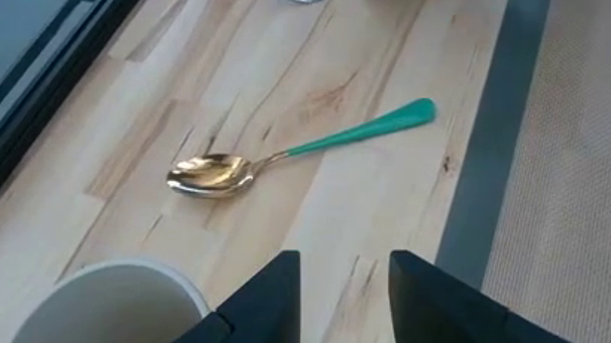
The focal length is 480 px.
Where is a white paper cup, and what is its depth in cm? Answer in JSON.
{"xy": [127, 305], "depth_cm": 18.4}
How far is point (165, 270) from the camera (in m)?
0.17
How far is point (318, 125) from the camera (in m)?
0.32
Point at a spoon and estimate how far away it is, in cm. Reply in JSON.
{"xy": [216, 174], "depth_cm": 31.0}
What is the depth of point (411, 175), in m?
0.28
